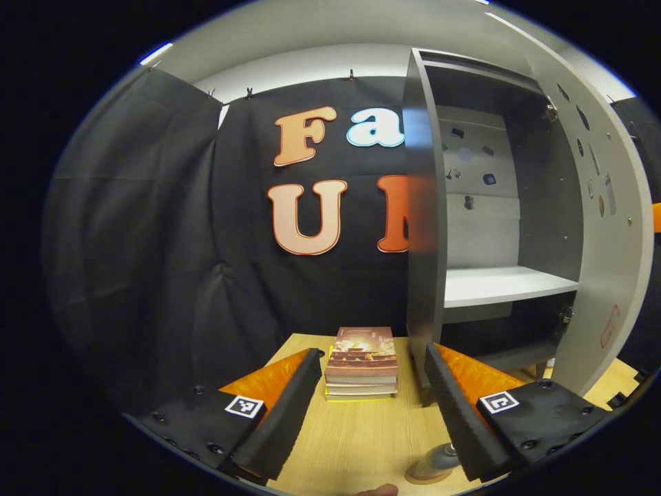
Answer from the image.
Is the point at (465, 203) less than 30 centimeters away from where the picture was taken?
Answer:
no
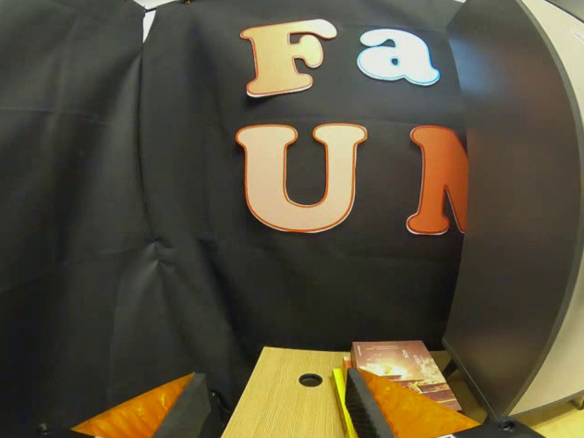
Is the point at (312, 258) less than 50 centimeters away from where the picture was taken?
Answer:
no
